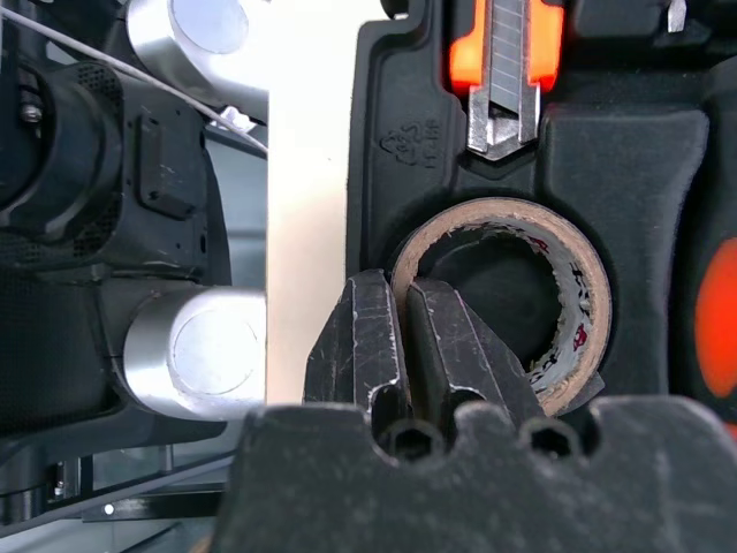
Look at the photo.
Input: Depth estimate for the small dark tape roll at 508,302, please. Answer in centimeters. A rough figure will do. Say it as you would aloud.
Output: eleven centimetres
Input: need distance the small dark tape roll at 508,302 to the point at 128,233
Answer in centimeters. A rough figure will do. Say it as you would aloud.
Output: twenty-two centimetres
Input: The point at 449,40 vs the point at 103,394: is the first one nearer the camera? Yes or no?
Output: yes
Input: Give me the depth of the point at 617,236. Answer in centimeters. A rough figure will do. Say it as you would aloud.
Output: ten centimetres
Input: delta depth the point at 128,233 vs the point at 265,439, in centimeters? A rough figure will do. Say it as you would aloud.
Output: twenty centimetres
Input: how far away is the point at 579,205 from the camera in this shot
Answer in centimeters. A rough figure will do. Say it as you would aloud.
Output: ten centimetres
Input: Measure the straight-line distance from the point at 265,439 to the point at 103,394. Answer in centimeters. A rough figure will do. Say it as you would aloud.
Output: thirty-three centimetres
